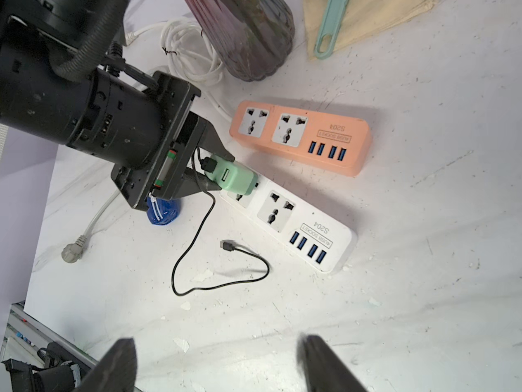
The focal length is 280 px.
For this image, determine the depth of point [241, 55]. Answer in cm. Roughly 34.8 cm
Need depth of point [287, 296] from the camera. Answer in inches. Roughly 12.8 in
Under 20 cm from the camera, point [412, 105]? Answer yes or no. No
